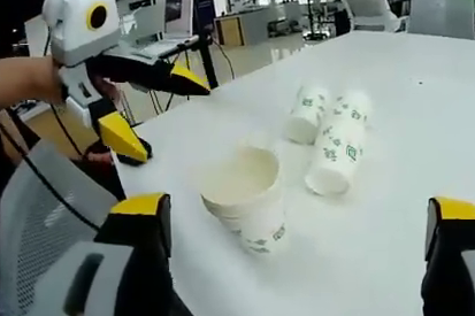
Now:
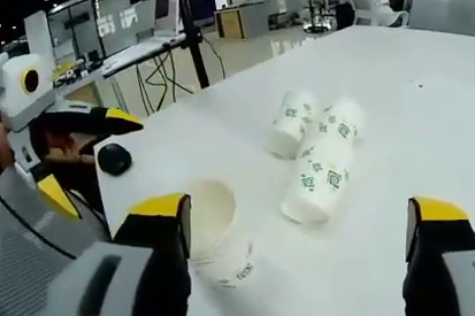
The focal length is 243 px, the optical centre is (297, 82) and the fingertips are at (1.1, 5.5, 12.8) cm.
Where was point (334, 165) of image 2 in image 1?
[351, 141]
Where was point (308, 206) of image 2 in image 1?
[333, 174]
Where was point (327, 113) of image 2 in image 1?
[340, 101]
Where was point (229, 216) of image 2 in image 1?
[272, 176]
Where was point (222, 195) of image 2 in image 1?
[263, 159]
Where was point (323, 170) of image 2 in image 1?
[342, 145]
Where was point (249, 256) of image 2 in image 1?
[284, 216]
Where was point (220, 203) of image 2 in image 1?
[260, 166]
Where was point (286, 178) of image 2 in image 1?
[306, 159]
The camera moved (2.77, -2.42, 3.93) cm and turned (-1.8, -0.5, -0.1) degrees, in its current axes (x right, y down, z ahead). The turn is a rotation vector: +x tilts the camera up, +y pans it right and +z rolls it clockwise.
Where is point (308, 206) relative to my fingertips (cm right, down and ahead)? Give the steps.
Match in image 1: (333, 174)
Lens distortion: too large to triangulate
Depth ~ 20.4 cm
Right of the camera ~ 1.1 cm
Down from the camera ~ 11.5 cm
From the fingertips = (right, down, depth) - fingertips = (1.1, 11.5, 20.4) - (1.1, 5.5, 12.8) = (0.0, 6.0, 7.6) cm
Would closing now pinch that exact spot? no
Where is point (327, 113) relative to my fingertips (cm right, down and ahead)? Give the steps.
Match in image 1: (340, 101)
Lens distortion: small
With the camera's turn undone = (340, 101) rotated by (1.8, 0.5, 0.1) degrees = (342, 93)
Parallax in y = 93 - 113 = -20 px
Pixels from centre = 93 - 82 = 11 px
Depth = (focal length * move down - pixels from centre * move ahead) / parallax = (243 * (-2.42) - 11 * 3.93) / (-20) = (-588.06 - 43.23) / (-20) = -631.29 / (-20) = 31.6 cm
Right of the camera = (x - centre x) * depth / focal length = (327 - 297) * 31.6 / 243 = 3.9 cm
Down from the camera = (y - centre y) * depth / focal length = (113 - 82) * 31.6 / 243 = 4.0 cm
From the fingertips = (right, down, depth) - fingertips = (3.9, 4.0, 31.6) - (1.1, 5.5, 12.8) = (2.8, -1.5, 18.8) cm
Would closing now pinch that exact spot? no
